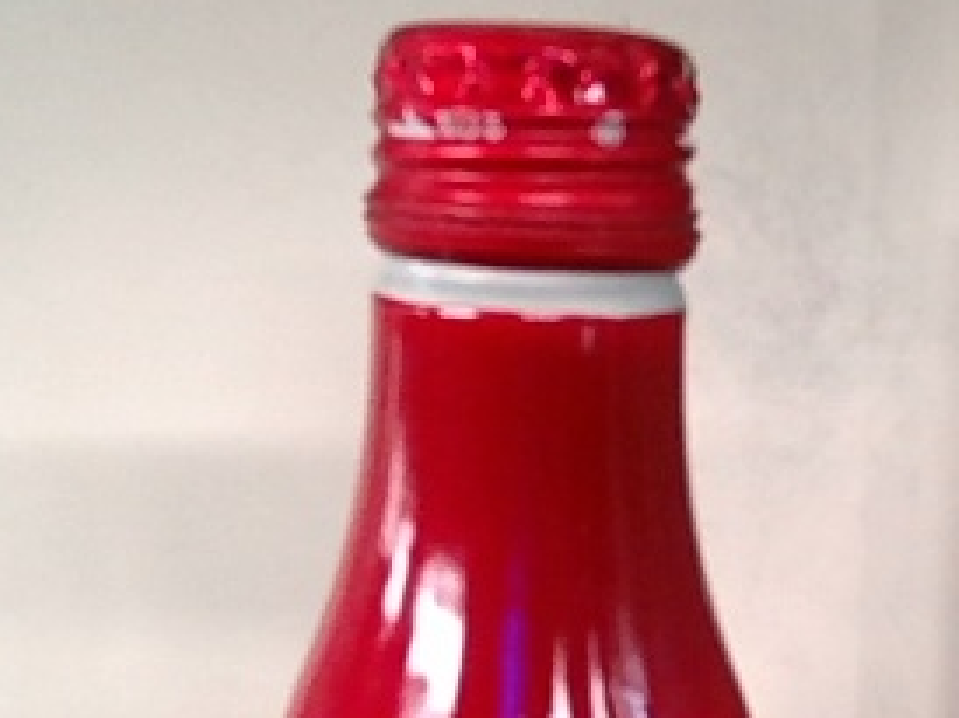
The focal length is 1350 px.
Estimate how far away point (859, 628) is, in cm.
22.7
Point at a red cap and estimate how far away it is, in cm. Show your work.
Location: (530, 138)
Edge pixels: (379, 147), (687, 147)
Size in pixels = 687 − 379 = 308 px
Real size ≈ 2.4 cm
Depth = focal length × real size / size in pixels = 1350 × 2.4 / 308 = 10.5 cm
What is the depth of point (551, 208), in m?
0.100
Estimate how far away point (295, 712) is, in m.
0.117
